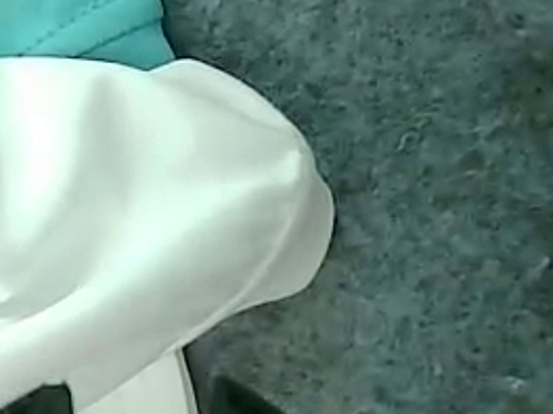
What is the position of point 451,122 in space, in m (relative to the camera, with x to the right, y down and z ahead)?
(0.044, -0.022, 0.255)

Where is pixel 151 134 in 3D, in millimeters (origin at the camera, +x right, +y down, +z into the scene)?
(-27, -16, 206)

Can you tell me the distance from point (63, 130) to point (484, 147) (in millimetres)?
115

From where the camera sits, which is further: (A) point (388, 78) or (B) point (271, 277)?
(A) point (388, 78)

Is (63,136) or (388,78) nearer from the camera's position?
(63,136)

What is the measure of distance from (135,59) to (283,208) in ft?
0.157

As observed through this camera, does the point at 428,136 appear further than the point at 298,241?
Yes

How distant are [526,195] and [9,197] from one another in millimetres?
138

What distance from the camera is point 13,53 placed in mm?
214

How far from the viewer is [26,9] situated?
8.38 inches

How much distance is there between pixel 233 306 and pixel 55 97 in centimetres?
6.4

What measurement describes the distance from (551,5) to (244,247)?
0.106 meters

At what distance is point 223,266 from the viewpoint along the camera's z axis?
210 mm

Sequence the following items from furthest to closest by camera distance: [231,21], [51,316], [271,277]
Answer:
1. [231,21]
2. [271,277]
3. [51,316]

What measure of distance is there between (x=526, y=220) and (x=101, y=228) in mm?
118

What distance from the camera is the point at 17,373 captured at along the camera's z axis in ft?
0.602

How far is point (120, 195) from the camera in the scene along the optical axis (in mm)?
200

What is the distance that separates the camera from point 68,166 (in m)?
0.192

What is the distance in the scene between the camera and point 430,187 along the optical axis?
0.838 feet

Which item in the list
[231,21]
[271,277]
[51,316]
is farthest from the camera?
[231,21]

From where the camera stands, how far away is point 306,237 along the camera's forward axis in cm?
22.7

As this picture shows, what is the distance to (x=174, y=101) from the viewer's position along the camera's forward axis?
0.209 metres

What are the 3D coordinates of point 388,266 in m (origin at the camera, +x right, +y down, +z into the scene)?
(0.029, 0.016, 0.255)
